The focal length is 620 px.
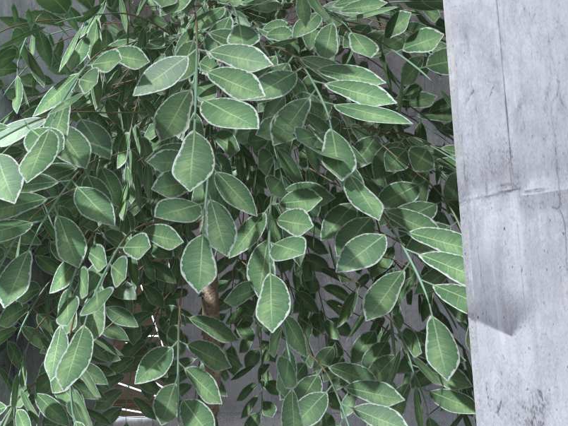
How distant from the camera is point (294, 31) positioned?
878 millimetres

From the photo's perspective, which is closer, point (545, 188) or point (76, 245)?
point (545, 188)

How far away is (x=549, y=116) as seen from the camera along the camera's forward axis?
611 millimetres

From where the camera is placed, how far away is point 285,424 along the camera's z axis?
605 mm

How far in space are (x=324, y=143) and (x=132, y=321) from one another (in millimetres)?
522

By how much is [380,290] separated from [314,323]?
62 cm

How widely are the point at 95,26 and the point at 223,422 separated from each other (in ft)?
12.3

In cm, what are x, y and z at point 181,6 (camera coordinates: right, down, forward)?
(-11, -22, 73)

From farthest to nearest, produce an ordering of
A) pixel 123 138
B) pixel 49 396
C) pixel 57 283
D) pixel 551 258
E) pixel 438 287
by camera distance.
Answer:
pixel 123 138
pixel 49 396
pixel 57 283
pixel 438 287
pixel 551 258

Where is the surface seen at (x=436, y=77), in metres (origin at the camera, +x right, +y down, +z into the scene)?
(0.99, -0.87, 4.32)

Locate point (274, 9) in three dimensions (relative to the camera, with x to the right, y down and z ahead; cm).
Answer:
(-1, -25, 81)

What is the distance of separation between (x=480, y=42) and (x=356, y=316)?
3.52 metres

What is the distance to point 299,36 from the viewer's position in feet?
2.86

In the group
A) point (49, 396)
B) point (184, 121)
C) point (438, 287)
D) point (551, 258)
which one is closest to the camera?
point (551, 258)

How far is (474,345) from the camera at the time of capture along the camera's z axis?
58 centimetres

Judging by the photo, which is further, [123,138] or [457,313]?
[123,138]

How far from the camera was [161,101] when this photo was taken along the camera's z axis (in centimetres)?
114

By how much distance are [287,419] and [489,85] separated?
0.38m

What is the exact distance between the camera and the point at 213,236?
67cm

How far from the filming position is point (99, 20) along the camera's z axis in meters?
0.82

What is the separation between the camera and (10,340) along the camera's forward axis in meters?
1.00

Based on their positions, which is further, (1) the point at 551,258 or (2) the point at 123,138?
(2) the point at 123,138

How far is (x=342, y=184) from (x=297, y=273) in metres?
0.59
